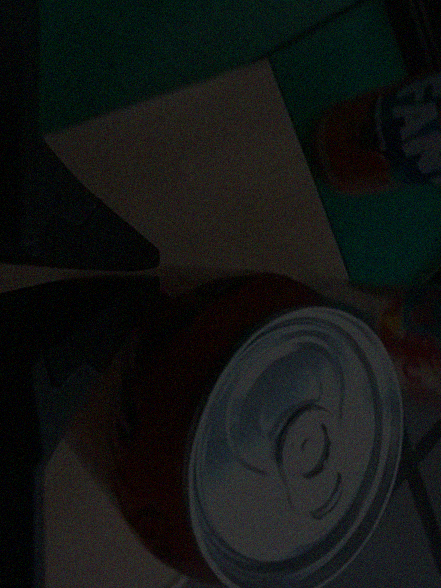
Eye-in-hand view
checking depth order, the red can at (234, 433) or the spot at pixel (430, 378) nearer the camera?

the red can at (234, 433)

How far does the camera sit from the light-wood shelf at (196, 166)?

8.4 in

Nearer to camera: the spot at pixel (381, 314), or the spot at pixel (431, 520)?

the spot at pixel (381, 314)

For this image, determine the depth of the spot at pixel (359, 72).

13.1 in

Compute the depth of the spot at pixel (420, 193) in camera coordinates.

14.7 in

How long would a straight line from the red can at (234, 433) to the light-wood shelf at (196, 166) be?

5.6 in

